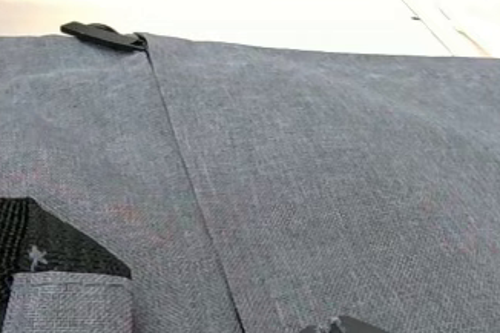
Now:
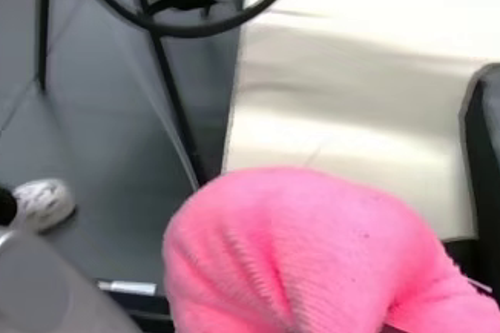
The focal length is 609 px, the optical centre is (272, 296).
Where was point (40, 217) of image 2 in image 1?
out of view
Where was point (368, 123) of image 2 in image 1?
out of view
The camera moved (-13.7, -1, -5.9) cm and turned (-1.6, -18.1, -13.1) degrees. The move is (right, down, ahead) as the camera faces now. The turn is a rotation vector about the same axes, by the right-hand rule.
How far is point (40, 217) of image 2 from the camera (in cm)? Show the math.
Match in image 1: out of view, so can't triangulate
Depth by eye ≈ 114.4 cm
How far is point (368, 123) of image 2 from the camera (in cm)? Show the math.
Match in image 1: out of view, so can't triangulate
Depth by eye ≈ 28.7 cm
